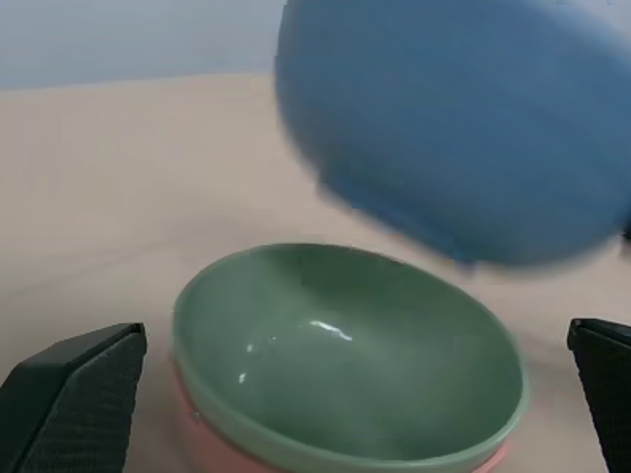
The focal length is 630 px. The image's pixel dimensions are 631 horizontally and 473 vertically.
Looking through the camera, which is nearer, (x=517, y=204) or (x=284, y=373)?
(x=517, y=204)

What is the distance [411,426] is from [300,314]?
7.1cm

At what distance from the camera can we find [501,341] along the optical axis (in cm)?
24.2

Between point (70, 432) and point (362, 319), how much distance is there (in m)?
0.223

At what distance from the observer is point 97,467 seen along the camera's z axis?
0.252 feet

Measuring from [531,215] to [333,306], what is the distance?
0.134 meters

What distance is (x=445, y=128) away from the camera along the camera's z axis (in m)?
0.162

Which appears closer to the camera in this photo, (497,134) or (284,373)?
(497,134)

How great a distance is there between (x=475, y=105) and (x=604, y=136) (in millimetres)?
34

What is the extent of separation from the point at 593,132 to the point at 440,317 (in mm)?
128

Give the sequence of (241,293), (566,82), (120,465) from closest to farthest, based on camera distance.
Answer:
1. (120,465)
2. (566,82)
3. (241,293)

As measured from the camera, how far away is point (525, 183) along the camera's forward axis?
0.164 meters

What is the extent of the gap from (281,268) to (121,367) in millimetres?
190

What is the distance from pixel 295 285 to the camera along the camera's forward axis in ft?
0.931

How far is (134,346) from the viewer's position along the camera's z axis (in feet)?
0.315

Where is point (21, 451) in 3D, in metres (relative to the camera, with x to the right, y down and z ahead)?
(-0.029, 0.021, 0.060)

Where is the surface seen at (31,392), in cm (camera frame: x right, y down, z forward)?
(-3.2, 1.8, 6.9)

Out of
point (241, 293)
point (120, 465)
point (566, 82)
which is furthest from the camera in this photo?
point (241, 293)

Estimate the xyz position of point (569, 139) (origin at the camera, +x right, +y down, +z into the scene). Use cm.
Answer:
(6.2, -2.4, 15.8)

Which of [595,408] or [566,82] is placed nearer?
[595,408]

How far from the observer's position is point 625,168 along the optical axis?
16.8 cm

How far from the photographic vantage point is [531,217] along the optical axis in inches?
6.70

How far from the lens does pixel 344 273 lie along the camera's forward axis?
288 millimetres
